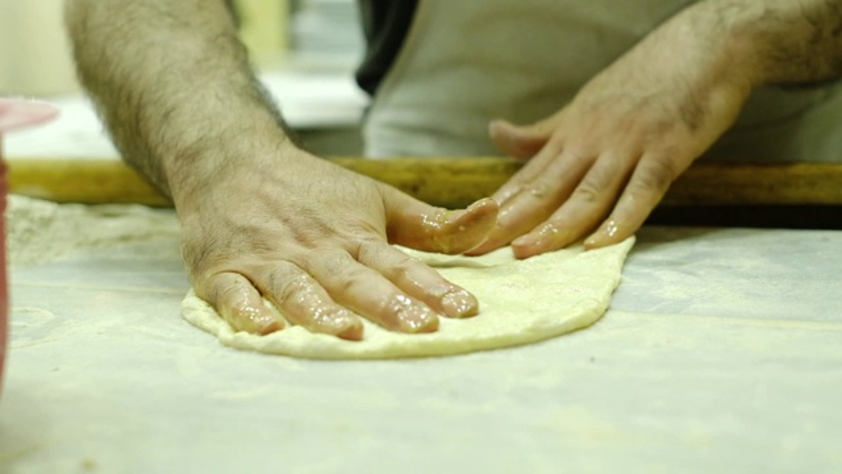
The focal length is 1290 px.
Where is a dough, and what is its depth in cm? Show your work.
Position in the image: (497, 320)
Edges: (194, 324), (616, 281)
Apparent size = √((616 - 194)² + (324 - 281)²) = 424 px
Physical size ≈ 20.5 cm
Distance from the camera = focal length × physical size / apparent size = 1290 × 20.5 / 424 = 62.4 cm
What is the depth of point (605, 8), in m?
0.890
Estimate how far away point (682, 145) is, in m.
0.769
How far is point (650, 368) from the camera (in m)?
0.557
